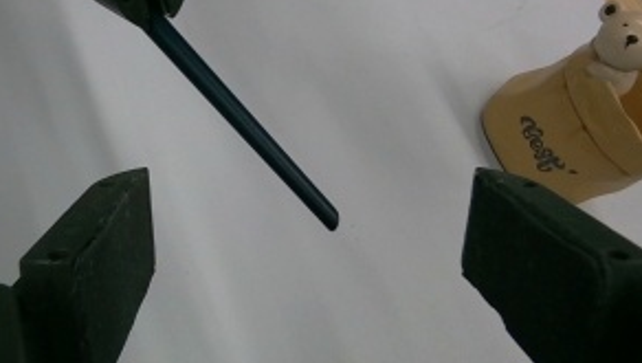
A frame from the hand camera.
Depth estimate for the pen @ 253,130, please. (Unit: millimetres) I'd estimate 139 millimetres.
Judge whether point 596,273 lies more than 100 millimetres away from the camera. Nope.
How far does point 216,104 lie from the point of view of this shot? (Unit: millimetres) About 139 millimetres.
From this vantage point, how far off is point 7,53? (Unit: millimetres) Close to 205 millimetres.
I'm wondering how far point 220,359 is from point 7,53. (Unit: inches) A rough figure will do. 7 inches or so.
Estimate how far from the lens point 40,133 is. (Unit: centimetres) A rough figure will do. 20 centimetres or so.
